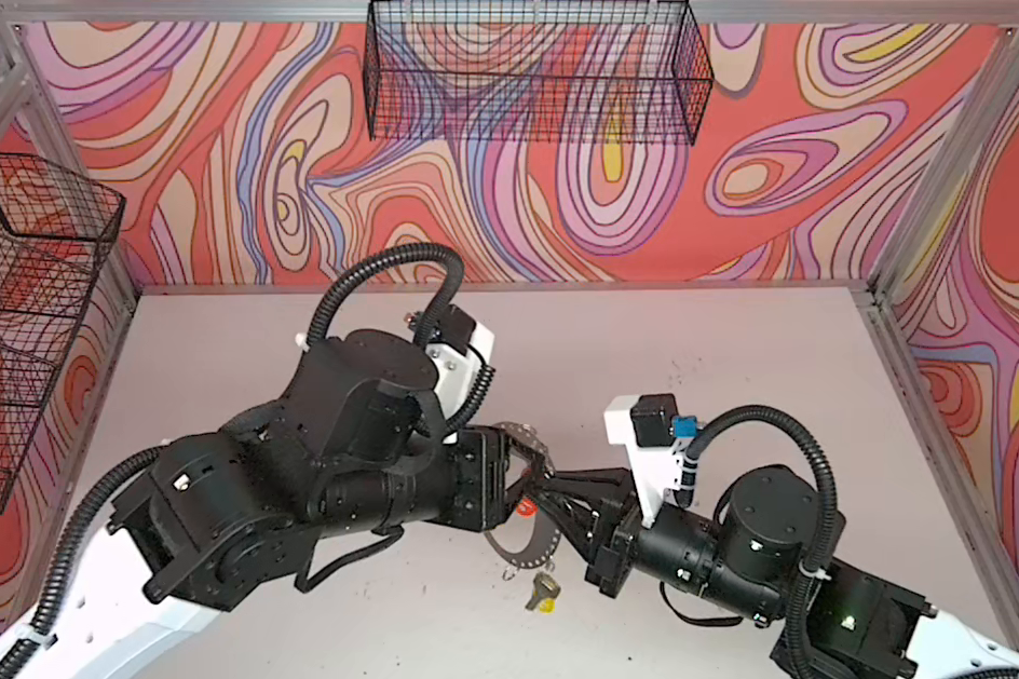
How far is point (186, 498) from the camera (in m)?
0.400
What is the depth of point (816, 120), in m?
1.062
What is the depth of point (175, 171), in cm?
111.9
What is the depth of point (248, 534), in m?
0.392
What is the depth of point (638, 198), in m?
1.171
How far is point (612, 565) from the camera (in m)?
0.570
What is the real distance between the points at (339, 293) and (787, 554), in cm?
32.2
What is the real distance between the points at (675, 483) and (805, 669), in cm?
14.7
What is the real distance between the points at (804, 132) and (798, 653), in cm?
79.3
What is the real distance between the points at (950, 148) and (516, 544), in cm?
86.9
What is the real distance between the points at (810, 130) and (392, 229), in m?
0.608
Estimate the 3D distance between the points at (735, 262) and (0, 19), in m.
1.052
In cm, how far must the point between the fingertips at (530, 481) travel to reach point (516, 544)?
6.3
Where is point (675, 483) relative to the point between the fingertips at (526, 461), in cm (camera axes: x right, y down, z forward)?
10.8, 1.3, -2.5
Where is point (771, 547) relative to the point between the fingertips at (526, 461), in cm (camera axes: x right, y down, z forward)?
14.7, 4.1, -10.9
